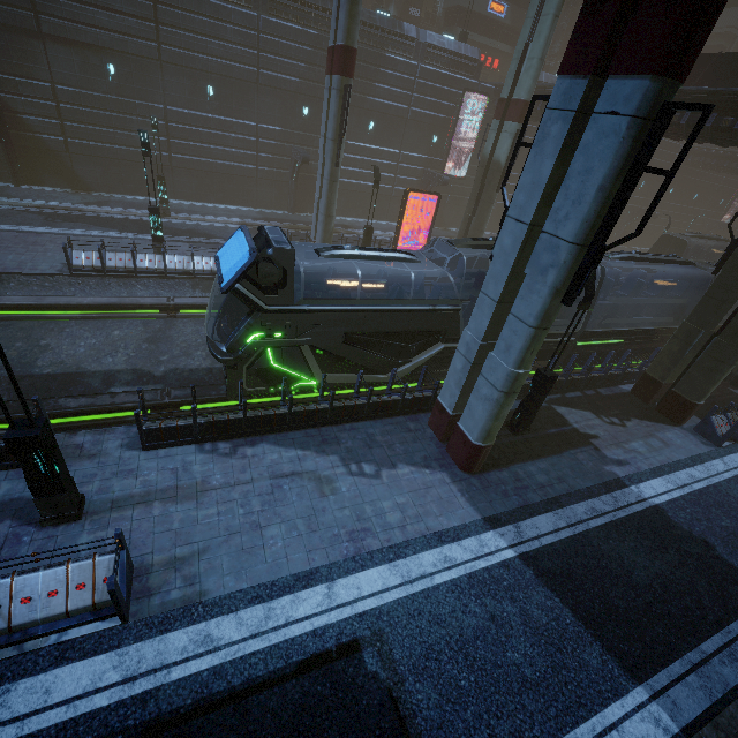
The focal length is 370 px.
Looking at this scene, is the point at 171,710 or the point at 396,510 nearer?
the point at 171,710

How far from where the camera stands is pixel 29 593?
5.97 metres

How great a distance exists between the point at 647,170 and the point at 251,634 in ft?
34.0

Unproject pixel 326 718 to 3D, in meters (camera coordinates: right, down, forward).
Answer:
(-0.66, 5.52, 5.82)

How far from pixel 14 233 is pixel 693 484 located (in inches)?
1202

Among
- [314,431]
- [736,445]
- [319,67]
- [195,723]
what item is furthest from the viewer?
[319,67]

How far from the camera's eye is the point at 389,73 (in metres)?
28.3

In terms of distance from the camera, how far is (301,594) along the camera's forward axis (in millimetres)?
7223

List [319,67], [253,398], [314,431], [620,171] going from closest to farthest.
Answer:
[620,171] < [314,431] < [253,398] < [319,67]

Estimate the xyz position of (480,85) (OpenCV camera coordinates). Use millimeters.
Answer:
(9438, -24011, 31297)

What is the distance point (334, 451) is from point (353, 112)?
96.4 feet

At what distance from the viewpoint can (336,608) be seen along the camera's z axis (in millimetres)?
7137

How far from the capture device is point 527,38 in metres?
20.1

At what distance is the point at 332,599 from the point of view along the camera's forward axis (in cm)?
726

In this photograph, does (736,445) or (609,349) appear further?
(609,349)

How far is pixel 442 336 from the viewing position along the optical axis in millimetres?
12969

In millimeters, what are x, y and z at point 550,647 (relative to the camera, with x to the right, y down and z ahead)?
(3578, 5486, 7270)

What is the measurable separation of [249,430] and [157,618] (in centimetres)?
459

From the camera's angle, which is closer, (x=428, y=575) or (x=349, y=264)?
(x=428, y=575)

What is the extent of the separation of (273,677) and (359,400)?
22.3 ft

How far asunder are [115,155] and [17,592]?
1142 inches

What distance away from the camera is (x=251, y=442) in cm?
1012

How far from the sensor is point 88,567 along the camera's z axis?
6328 mm
